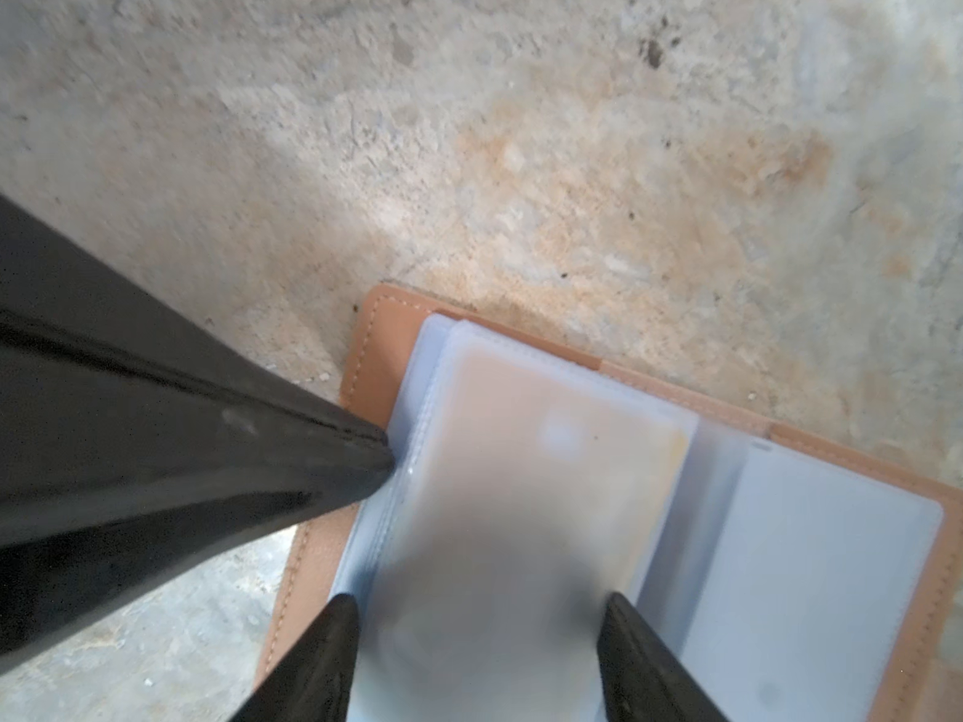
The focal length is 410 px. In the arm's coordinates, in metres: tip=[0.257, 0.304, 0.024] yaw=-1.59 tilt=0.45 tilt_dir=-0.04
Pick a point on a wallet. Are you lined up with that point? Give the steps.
Wallet: pixel (924, 689)
Spot straight below the gripper: (465, 591)
Error right in the image ≈ 0.124 m
Error up in the image ≈ -0.027 m
Image right, in the arm's axes = (cos(yaw), sin(yaw)) = (cos(-1.59), sin(-1.59)) = (-0.019, -1.000)
Image up, in the arm's axes = (-sin(yaw), cos(yaw)) = (1.000, -0.019)
Move = error right × image right + error up × image up = 0.124 × (-0.019, -1.000) + (-0.027) × (1.000, -0.019) = (-0.029, -0.123) m
Goal = tip + move = (0.257, 0.304) + (-0.029, -0.123) = (0.228, 0.181) m
Length of the move = √((-0.029)² + (-0.123)²) = 0.126 m
Lined up (within 0.02 m)? 0.126 ≥ 0.02, so no
